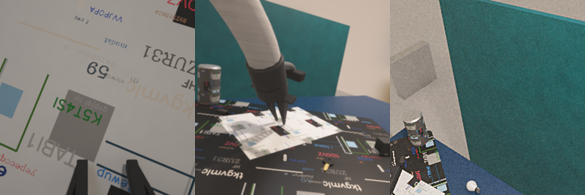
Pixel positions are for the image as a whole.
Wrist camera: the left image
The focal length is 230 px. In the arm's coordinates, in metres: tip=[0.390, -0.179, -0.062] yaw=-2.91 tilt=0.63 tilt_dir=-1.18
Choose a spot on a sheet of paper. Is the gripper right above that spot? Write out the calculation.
Sheet of paper: pixel (97, 95)
Going straight down, the gripper lands at: (107, 162)
Gap right in the picture ≈ -0.005 m
Gap up in the picture ≈ 0.036 m
Picture right, in the arm's axes = (cos(yaw), sin(yaw)) = (cos(-2.91), sin(-2.91)) = (-0.973, -0.230)
Picture up, in the arm's axes = (-sin(yaw), cos(yaw)) = (0.230, -0.973)
Move = gap right × picture right + gap up × picture up = -0.005 × (-0.973, -0.230) + 0.036 × (0.230, -0.973) = (0.013, -0.034) m
Goal = tip + move = (0.390, -0.179) + (0.013, -0.034) = (0.403, -0.213) m
Distance to move = √(0.013² + (-0.034)²) = 0.036 m
Lined up (within 0.02 m)? 0.036 ≥ 0.02, so no
